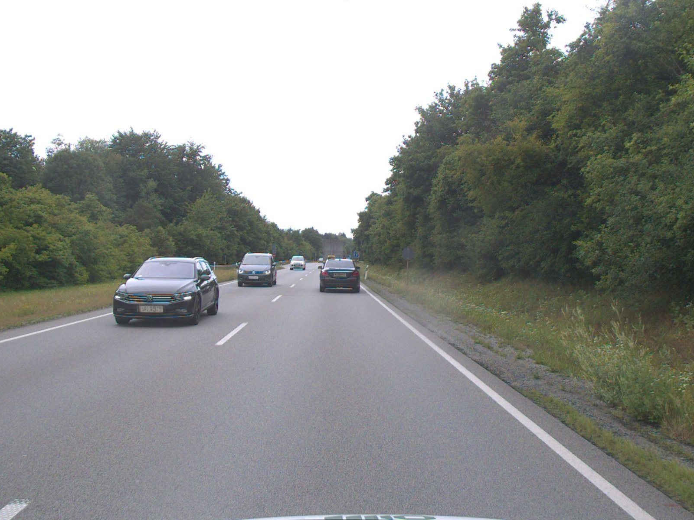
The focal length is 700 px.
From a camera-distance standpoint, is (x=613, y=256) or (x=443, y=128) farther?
(x=443, y=128)

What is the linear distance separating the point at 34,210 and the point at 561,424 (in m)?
41.3

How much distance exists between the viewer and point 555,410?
711 centimetres

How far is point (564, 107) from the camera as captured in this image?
1930 cm

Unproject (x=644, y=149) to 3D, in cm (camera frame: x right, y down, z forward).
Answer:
(659, -233, 1553)

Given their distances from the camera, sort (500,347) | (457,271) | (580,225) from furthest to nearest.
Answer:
(457,271), (580,225), (500,347)

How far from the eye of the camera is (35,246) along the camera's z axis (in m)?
37.3

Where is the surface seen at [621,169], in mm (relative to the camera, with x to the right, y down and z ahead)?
(6202, -1950, 15823)

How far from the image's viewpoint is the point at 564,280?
2253cm

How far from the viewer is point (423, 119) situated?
4873cm

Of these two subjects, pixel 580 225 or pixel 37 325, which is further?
pixel 580 225

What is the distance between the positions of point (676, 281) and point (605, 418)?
8.49m

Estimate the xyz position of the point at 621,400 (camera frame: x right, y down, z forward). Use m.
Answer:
(2.95, 1.44, 7.55)

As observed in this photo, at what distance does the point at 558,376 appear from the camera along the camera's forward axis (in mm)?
9752

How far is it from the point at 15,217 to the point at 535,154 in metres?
30.6

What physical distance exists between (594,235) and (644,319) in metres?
4.26

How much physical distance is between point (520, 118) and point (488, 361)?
1308cm

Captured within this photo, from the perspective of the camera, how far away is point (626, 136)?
17.5m

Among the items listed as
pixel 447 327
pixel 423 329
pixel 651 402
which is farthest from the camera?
pixel 447 327

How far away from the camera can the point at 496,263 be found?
29685 mm

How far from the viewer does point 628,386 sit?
23.3 ft

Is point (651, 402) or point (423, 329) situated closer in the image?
point (651, 402)

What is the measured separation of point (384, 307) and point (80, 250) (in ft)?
101
